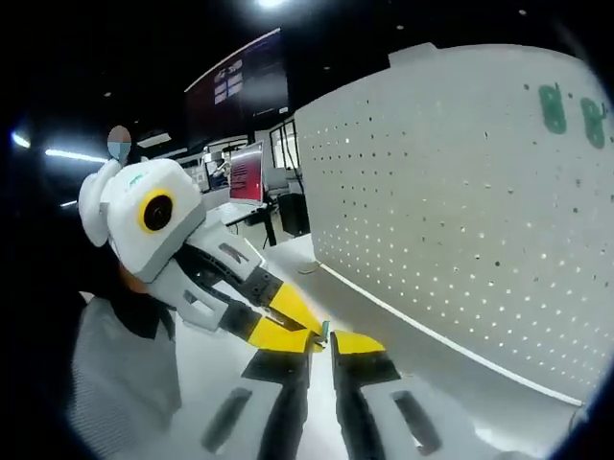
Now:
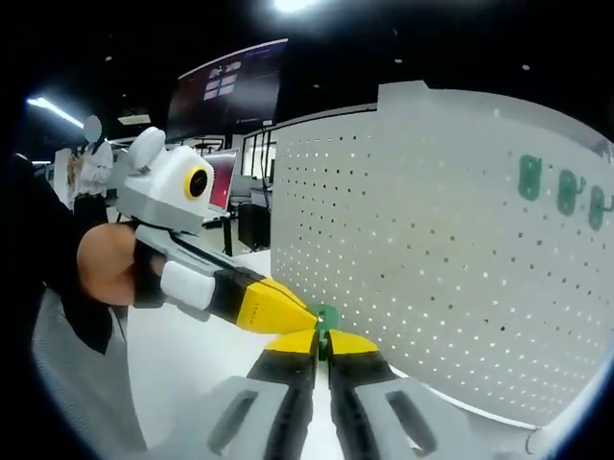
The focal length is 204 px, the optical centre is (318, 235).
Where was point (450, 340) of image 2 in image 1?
[500, 303]
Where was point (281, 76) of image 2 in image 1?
[285, 64]
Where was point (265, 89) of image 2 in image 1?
[273, 80]
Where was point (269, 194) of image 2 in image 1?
[301, 180]
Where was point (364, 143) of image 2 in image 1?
[383, 104]
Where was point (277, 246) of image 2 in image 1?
[317, 227]
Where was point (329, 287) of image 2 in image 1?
[373, 260]
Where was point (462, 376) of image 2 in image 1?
[515, 343]
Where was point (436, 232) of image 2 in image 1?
[469, 183]
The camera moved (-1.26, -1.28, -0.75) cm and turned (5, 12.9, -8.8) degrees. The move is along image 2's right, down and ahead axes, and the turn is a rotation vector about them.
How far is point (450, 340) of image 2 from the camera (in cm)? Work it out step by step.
Same point in image 1: (500, 303)
Lens distortion: too large to triangulate
Depth ≈ 19.1 cm
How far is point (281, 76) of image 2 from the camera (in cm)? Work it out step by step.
Same point in image 1: (285, 64)
Lens distortion: too large to triangulate
Depth ≈ 48.2 cm
